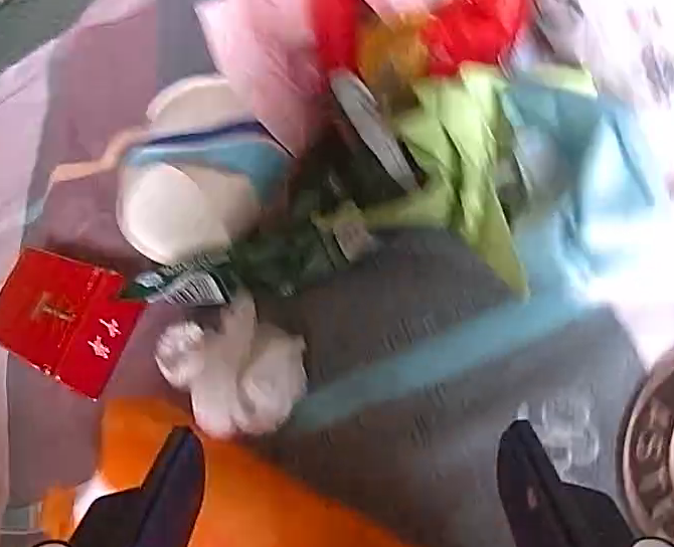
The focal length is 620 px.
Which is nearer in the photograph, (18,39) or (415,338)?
(415,338)

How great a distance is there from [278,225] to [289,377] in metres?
0.06

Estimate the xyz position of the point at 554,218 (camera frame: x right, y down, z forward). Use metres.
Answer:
(0.060, -0.015, 0.164)

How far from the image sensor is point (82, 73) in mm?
439

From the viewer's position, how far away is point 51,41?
1.715 feet

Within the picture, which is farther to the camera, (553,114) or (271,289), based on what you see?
(271,289)

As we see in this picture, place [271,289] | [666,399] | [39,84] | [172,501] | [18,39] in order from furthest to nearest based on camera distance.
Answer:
1. [18,39]
2. [39,84]
3. [271,289]
4. [666,399]
5. [172,501]

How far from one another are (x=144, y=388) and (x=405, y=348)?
0.384 feet

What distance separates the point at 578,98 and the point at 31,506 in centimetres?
27.9

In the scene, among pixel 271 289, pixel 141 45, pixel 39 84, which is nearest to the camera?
pixel 271 289

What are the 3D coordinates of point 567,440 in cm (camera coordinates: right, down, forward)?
(7.0, 5.1, 17.4)

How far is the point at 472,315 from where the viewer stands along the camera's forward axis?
0.21m

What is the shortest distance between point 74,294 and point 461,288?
0.17 meters

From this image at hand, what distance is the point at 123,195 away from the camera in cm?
23.6

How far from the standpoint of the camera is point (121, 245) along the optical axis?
30.8 centimetres

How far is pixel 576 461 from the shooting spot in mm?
170

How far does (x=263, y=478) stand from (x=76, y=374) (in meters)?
0.12

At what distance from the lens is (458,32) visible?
20.0cm

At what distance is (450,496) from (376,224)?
9.2cm

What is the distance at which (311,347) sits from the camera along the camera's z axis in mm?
231

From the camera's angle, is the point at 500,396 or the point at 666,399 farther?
the point at 500,396

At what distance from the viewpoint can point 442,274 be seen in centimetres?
22.2

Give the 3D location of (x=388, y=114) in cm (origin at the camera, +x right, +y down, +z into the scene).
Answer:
(1.7, -5.2, 19.7)
